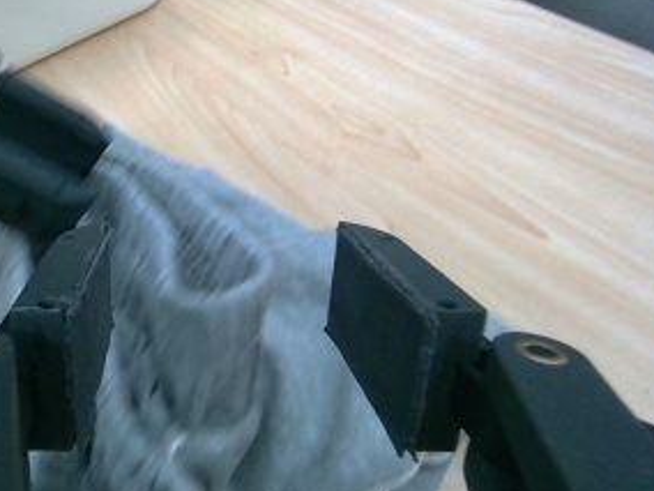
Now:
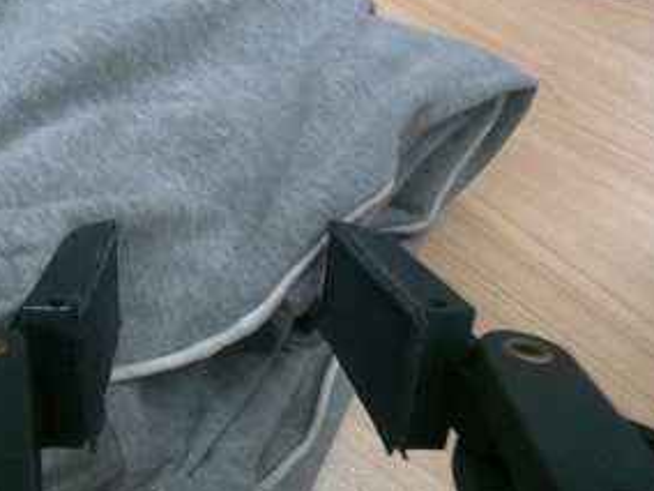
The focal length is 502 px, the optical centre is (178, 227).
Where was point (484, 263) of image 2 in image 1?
out of view
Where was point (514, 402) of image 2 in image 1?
on the gripper
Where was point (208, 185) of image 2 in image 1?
hidden
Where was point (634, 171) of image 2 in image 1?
out of view
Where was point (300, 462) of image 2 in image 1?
out of view
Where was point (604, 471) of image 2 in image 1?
on the gripper
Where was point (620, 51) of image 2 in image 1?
out of view
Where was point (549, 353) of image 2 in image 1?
on the gripper
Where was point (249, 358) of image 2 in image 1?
out of view
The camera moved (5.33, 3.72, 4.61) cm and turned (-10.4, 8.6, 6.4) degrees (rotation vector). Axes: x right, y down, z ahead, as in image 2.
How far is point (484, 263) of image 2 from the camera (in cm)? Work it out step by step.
Same point in image 1: out of view, so can't triangulate
Depth: about 16.8 cm
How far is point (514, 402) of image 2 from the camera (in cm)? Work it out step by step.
Same point in image 1: it moves with the camera, so can't triangulate
Depth: about 5.3 cm
